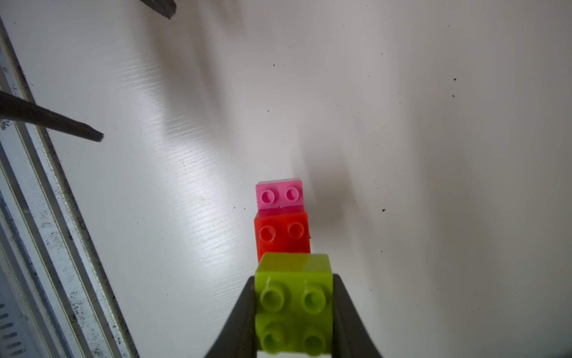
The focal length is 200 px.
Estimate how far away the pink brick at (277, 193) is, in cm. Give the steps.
Physical size ≈ 2.6 cm
Opposite edges: (256, 196), (302, 191)
Apparent size = √((302 - 256)² + (196 - 191)²) = 46 px
Distance = focal length × physical size / apparent size = 200 × 2.6 / 46 = 11.3 cm
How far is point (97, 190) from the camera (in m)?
0.22
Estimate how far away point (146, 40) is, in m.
0.21
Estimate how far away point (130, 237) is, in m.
0.23
